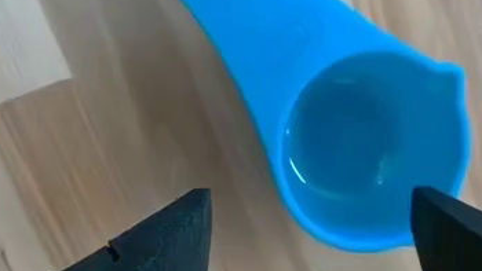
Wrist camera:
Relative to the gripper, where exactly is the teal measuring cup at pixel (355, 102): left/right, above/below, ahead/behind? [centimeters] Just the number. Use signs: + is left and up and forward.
[-2, 1, 6]
